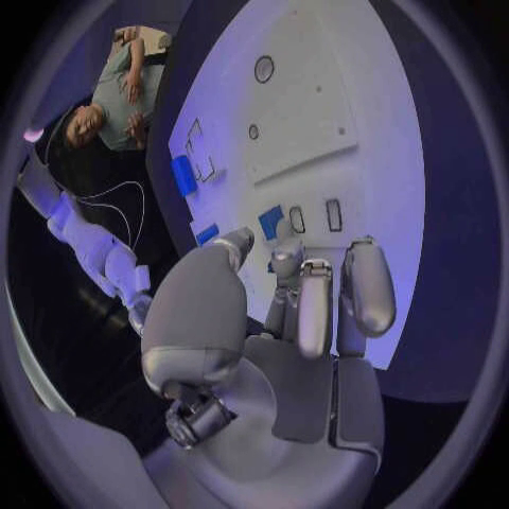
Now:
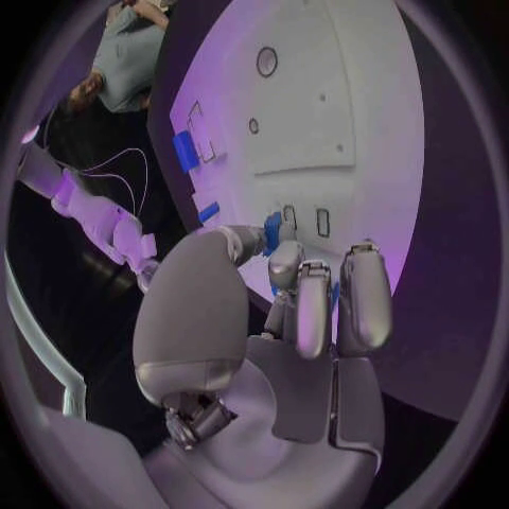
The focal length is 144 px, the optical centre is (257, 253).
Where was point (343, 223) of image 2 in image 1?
[353, 210]
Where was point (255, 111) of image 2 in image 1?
[254, 117]
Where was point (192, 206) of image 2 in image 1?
[189, 234]
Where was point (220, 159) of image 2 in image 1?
[218, 178]
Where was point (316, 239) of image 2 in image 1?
[326, 237]
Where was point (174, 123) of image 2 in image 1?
[172, 152]
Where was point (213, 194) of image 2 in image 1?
[212, 216]
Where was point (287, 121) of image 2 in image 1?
[287, 118]
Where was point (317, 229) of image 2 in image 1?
[328, 224]
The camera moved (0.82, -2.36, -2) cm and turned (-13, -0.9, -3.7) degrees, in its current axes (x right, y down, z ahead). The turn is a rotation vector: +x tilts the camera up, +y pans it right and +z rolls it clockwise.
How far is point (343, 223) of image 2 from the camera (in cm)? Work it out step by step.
Same point in image 1: (353, 210)
Lens distortion: too large to triangulate
Depth by eye ~ 10.9 cm
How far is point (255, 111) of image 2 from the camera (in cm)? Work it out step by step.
Same point in image 1: (254, 117)
Lens distortion: small
Corrected for the turn = (254, 117) rotated by (13, 0.9, 3.7) degrees = (268, 37)
Shift in y = 37 - 111 = -74 px
Pixels from centre = 37 - 253 = -216 px
Depth = (focal length * move down - pixels from centre * move ahead) / shift = (144 * (-2.36) - (-216) * (-2)) / (-74) = (-339.84 - 432) / (-74) = -771.84 / (-74) = 10.4 cm
